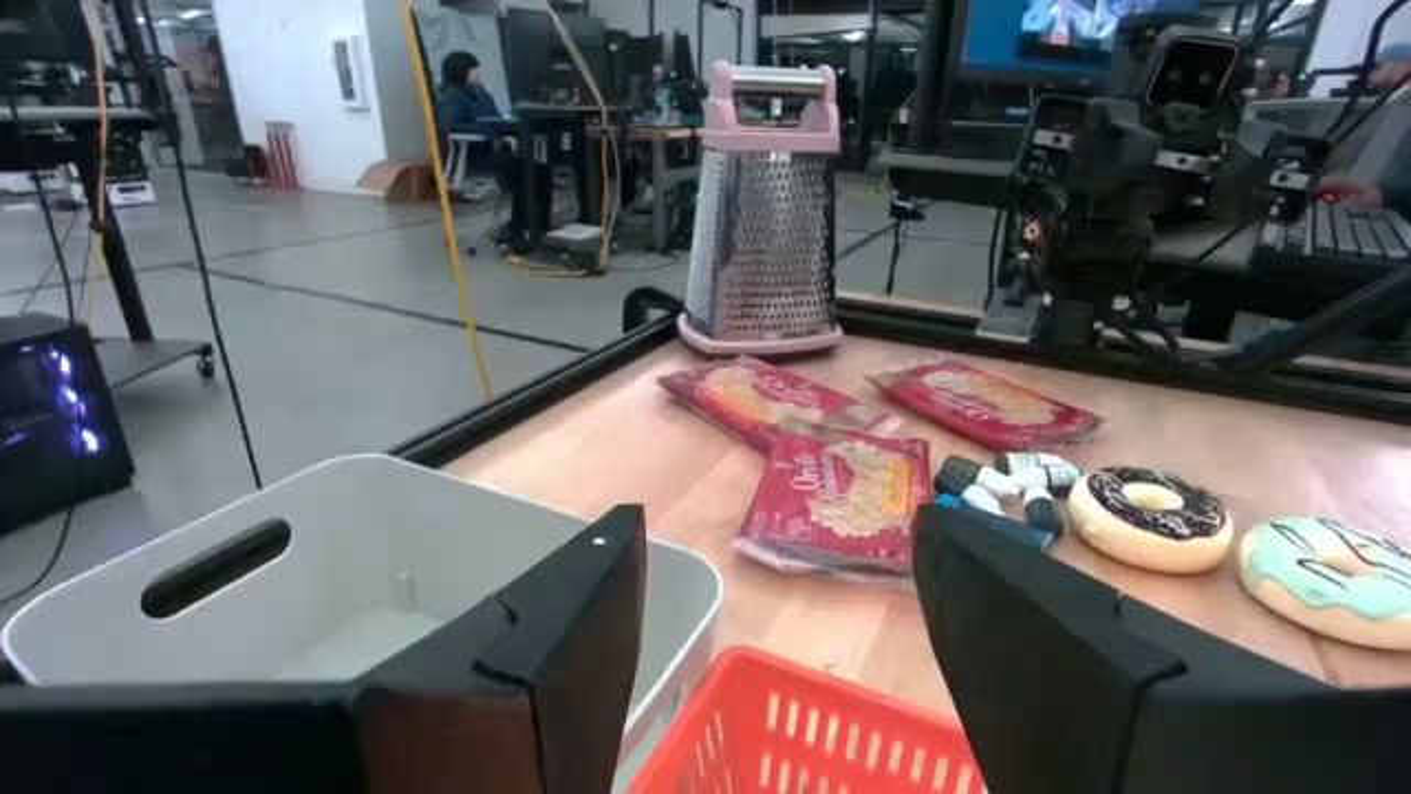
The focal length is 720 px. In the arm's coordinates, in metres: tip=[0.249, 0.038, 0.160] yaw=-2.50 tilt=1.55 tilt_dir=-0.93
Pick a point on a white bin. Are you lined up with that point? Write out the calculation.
White bin: pixel (393, 521)
Going straight down, the gripper lands: below the image
Gap right in the image ≈ -0.147 m
Gap up in the image ≈ 0.181 m
Image right, in the arm's axes = (cos(yaw), sin(yaw)) = (cos(-2.50), sin(-2.50)) = (-0.801, -0.598)
Image up, in the arm's axes = (-sin(yaw), cos(yaw)) = (0.598, -0.801)
Move = gap right × image right + gap up × image up = -0.147 × (-0.801, -0.598) + 0.181 × (0.598, -0.801) = (0.226, -0.057) m
New position = tip + move = (0.249, 0.038) + (0.226, -0.057) = (0.475, -0.019) m
Distance to move = √(0.226² + (-0.057)²) = 0.233 m
Lined up (within 0.02 m)? 0.233 ≥ 0.02, so no
